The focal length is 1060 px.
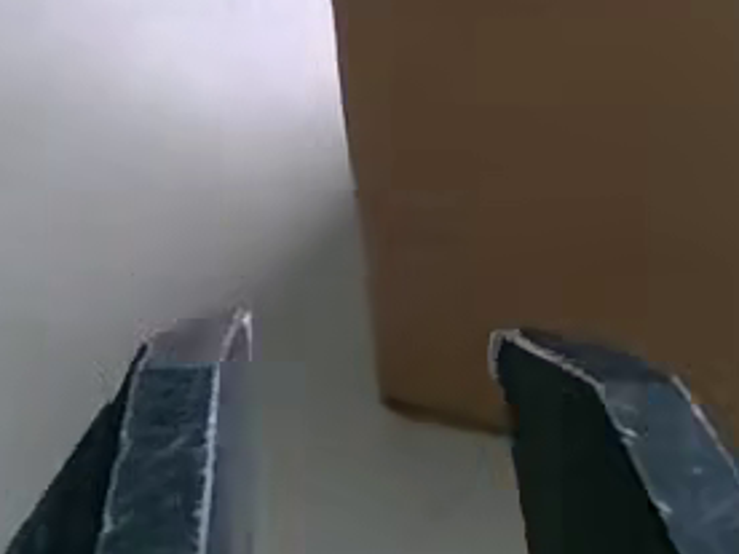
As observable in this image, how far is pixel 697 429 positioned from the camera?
0.073 m

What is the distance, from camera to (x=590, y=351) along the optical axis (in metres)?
0.088

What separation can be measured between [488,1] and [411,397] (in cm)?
10.4

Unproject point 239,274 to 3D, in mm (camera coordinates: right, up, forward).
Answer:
(-31, 1, 249)

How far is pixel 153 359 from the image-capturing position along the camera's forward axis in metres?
0.079

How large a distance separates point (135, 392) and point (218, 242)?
0.182 m

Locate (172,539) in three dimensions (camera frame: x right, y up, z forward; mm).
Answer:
(-12, -15, 62)

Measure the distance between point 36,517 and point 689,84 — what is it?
104 millimetres

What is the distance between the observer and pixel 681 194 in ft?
0.502

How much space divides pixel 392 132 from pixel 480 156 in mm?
14

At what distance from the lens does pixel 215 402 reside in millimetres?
74

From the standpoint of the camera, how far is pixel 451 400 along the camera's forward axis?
219mm

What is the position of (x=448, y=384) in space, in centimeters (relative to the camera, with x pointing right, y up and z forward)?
(1.6, -2.1, 21.5)

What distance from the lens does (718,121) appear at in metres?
0.141

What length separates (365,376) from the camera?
231 millimetres

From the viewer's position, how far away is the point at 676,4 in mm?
130
